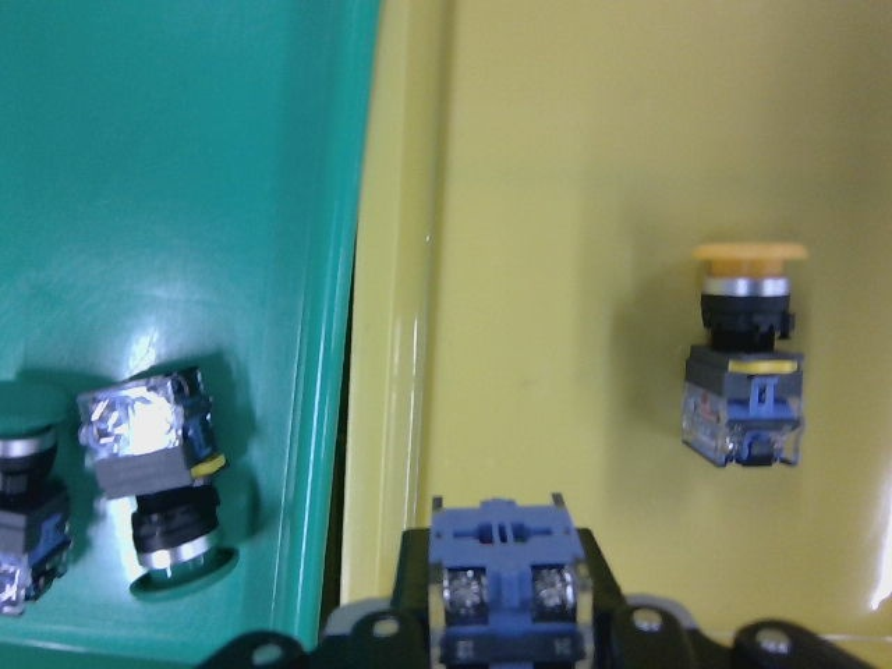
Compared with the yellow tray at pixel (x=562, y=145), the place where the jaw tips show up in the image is lower.
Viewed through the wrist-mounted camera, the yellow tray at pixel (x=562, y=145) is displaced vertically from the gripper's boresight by 0.119 m up.
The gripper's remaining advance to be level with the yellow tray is 0.099 m.
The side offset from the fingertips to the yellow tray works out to 0.031 m to the right.
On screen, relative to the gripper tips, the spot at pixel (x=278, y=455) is higher.
